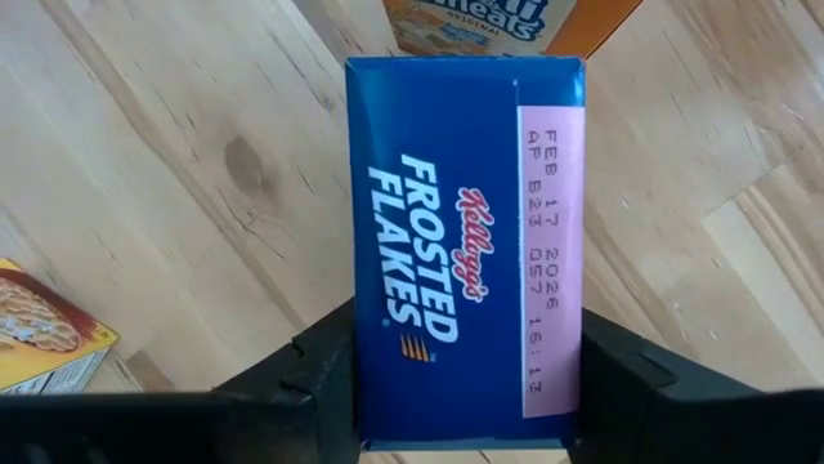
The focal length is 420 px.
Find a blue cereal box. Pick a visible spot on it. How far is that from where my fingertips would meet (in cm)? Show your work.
Where the fingertips would meet: at (460, 304), depth ≈ 10.9 cm
Blue cereal box: at (444, 245), depth ≈ 7.3 cm
Ahead = object depth - fingertip depth = 7.3 - 10.9 = -3.6 cm
Right of the fingertips ≈ -0.6 cm
Down from the fingertips ≈ -1.6 cm
Total distance = sqrt(ahead^2 + right^2 + down^2) = sqrt((-3.6)^2 + (-0.6)^2 + (-1.6)^2) = 4.0 cm
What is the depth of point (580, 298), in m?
0.08
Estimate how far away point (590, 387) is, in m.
0.07
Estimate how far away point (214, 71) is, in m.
0.20
